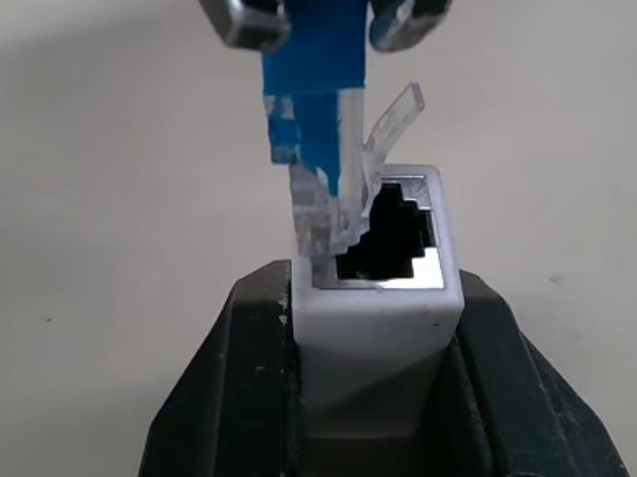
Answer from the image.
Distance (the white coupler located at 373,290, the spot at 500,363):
1.6cm.
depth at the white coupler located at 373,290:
7.2cm.
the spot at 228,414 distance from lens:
6.3cm.
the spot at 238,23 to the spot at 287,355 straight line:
3.5cm.
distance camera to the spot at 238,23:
5.4cm.
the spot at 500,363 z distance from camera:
6.9cm.
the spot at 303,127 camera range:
6.2cm.
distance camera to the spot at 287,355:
7.0cm.
